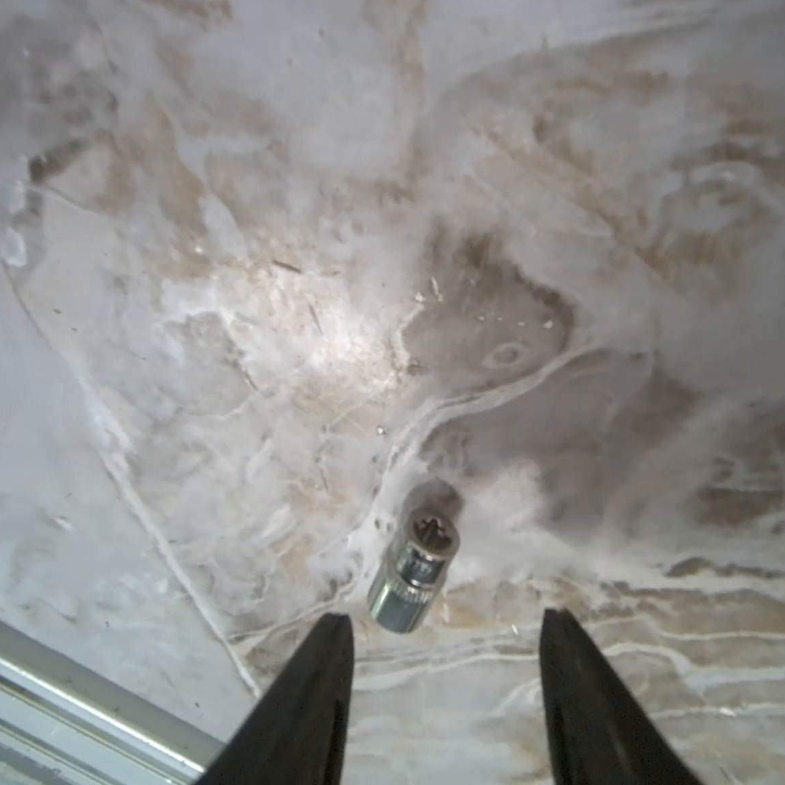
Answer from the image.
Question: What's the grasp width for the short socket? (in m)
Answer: 0.015m

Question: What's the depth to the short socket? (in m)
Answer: 0.105m

